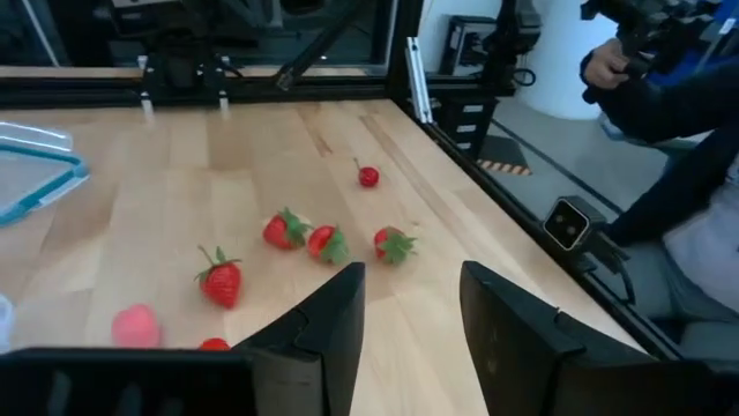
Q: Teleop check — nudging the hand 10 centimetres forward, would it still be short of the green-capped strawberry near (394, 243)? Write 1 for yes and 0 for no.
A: 1
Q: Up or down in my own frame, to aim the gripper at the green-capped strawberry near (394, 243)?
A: down
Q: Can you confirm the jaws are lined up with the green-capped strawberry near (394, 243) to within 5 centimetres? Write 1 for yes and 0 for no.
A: 0
